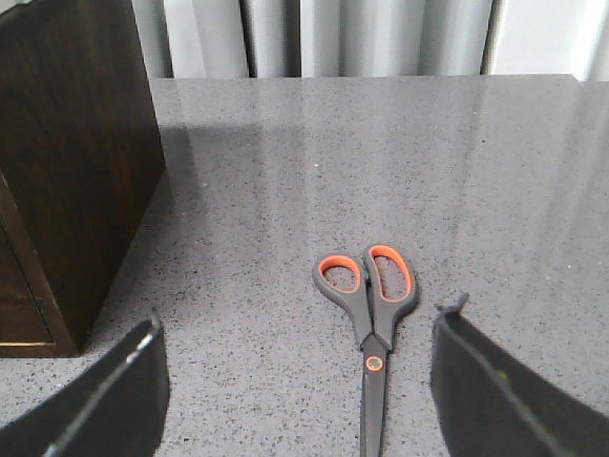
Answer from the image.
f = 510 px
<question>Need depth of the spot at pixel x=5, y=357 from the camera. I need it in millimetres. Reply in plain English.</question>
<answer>The camera's distance to the spot at pixel x=5, y=357 comes out to 348 mm.</answer>
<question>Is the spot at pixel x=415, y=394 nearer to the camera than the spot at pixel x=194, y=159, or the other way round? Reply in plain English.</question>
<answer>Between the spot at pixel x=415, y=394 and the spot at pixel x=194, y=159, the nearer to the camera turns out to be the spot at pixel x=415, y=394.</answer>
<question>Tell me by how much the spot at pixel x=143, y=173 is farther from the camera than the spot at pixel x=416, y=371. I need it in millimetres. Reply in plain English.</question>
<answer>The depth offset of the spot at pixel x=143, y=173 relative to the spot at pixel x=416, y=371 is 135 mm.</answer>
